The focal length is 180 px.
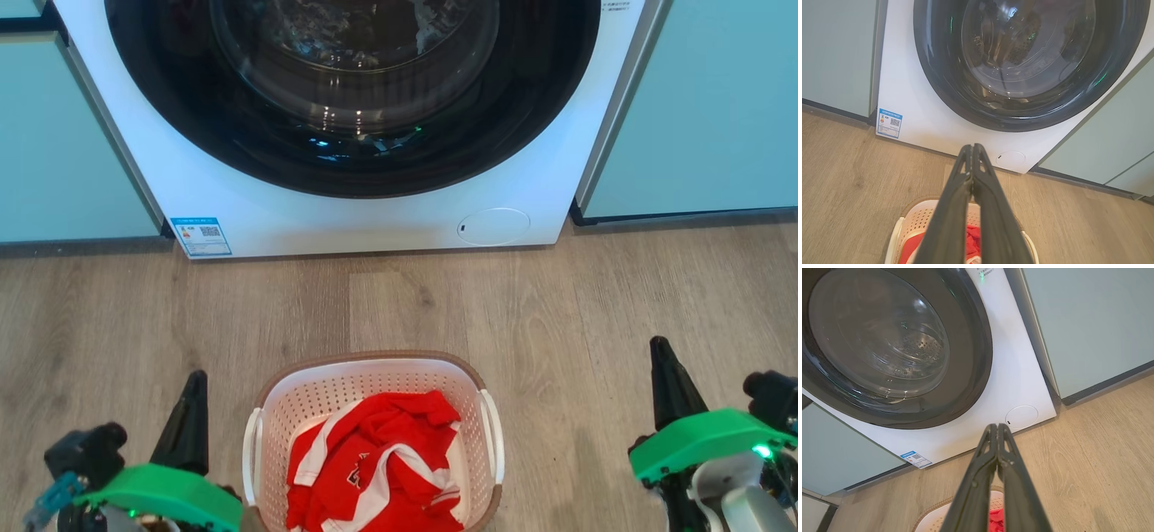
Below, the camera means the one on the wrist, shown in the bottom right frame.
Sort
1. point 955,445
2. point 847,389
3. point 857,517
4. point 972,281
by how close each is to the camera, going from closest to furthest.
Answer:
point 972,281 → point 847,389 → point 955,445 → point 857,517

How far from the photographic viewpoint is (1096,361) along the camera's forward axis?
50.0 cm

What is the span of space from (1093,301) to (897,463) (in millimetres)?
871

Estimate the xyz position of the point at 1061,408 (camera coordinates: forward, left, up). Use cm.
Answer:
(66.2, -31.8, -3.1)

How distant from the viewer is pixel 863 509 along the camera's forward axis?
86.4cm

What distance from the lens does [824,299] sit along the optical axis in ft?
1.252

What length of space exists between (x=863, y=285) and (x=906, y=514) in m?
0.744

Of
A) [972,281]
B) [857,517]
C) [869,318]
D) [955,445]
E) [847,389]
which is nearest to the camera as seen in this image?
[972,281]

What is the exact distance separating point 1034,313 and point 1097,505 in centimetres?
49.1

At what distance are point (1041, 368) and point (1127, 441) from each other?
1.051 ft

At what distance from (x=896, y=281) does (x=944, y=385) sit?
0.810 feet

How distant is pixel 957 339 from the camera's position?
1.354 ft

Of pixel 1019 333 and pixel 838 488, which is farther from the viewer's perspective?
pixel 838 488

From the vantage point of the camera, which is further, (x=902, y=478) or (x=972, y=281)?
(x=902, y=478)

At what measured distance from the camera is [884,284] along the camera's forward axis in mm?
372

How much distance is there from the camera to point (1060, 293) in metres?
0.392

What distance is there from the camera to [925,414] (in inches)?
21.33

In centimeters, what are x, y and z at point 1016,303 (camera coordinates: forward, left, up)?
(39.5, -8.5, 21.6)

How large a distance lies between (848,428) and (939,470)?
1.195ft

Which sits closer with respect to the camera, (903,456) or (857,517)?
(903,456)

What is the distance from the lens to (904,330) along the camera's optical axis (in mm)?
443

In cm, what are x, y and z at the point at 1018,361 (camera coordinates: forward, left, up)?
(47.8, -10.7, 10.3)

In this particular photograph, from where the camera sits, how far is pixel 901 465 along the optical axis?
0.802 metres
